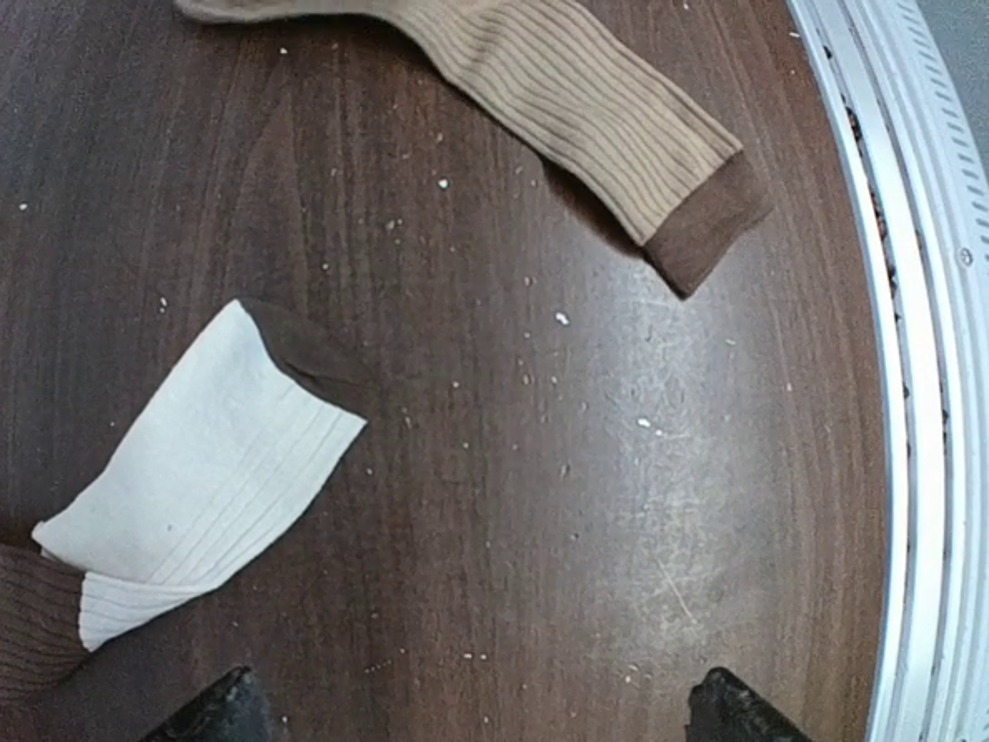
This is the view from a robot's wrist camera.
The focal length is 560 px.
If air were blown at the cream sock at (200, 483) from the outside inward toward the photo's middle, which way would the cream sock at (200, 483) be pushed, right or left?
Right.
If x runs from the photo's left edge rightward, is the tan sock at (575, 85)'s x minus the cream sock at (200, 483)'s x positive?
Yes.
